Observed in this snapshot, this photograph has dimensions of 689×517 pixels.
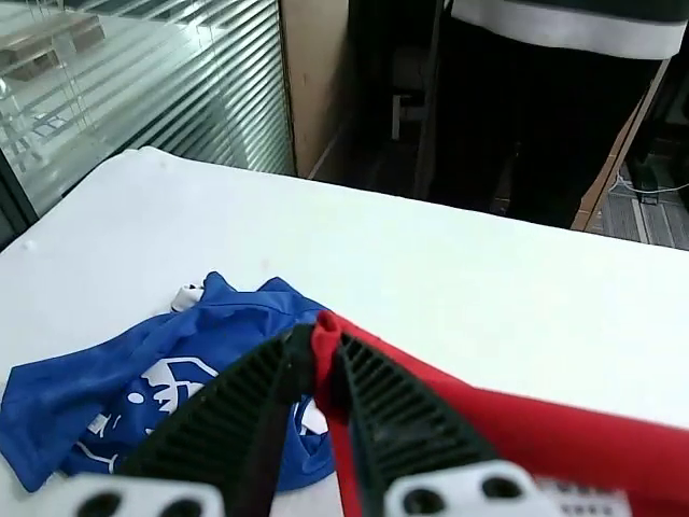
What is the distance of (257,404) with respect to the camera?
98 mm

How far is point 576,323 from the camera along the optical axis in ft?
1.65

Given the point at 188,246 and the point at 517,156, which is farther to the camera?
the point at 517,156

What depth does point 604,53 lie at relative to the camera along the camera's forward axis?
0.81 meters

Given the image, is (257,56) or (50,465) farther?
(257,56)

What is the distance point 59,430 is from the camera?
1.257ft

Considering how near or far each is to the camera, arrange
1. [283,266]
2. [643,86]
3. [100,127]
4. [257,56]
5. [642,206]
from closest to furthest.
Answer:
[283,266]
[100,127]
[643,86]
[257,56]
[642,206]

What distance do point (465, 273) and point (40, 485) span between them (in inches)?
17.31

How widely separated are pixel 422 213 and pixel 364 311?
185mm

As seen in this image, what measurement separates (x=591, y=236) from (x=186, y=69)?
2.453ft

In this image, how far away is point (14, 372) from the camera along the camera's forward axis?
42.1 centimetres

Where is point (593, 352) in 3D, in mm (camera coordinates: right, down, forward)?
(243, 91, 478)

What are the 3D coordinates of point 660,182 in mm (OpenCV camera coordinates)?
(1234, -299, 1908)

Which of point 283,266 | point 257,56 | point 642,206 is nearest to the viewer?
point 283,266

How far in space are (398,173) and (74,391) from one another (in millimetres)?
1736

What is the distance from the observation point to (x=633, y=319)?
51.0cm

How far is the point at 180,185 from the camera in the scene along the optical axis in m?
0.66

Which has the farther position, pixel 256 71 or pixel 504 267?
pixel 256 71

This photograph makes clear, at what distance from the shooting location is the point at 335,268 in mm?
551

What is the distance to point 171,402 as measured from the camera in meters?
0.40

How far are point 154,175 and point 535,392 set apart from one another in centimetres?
54.9

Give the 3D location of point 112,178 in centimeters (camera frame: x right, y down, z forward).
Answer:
(-31.7, -11.0, 66.7)

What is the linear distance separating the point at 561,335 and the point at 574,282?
0.272ft
